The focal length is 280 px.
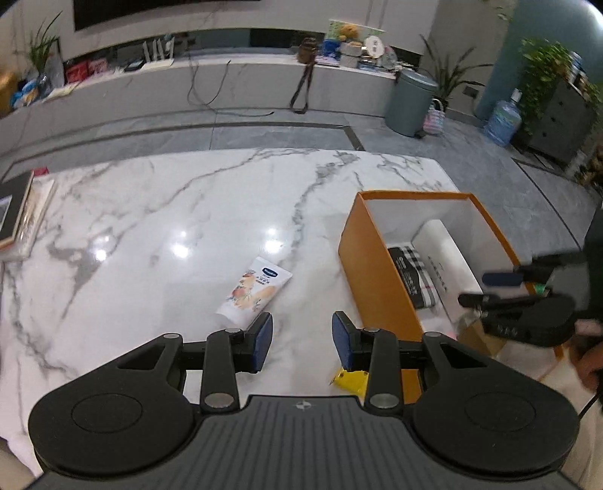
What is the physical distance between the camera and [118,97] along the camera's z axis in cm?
124.6

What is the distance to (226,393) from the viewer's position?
0.064 metres

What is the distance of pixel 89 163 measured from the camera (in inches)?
44.28

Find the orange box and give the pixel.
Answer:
(373, 271)

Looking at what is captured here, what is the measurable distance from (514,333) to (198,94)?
1763 mm

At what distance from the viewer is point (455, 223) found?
1.423 ft

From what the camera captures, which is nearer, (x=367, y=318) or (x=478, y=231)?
(x=367, y=318)

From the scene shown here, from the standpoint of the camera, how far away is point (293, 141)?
54.26 inches

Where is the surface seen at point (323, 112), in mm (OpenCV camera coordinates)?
(130, -880, 1632)

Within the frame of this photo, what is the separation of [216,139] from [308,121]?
557 millimetres

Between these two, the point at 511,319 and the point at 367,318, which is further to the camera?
the point at 367,318

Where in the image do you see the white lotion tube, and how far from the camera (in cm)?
(254, 290), 34.5 cm

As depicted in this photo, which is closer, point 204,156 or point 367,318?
point 367,318

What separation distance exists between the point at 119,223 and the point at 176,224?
11.0cm

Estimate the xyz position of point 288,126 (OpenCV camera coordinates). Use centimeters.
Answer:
(-8.1, -69.5, 146.1)

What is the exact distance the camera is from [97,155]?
3.823ft

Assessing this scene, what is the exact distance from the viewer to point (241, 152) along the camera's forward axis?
0.556 m

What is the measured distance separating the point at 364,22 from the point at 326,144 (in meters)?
0.987

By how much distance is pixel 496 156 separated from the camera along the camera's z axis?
1.777m
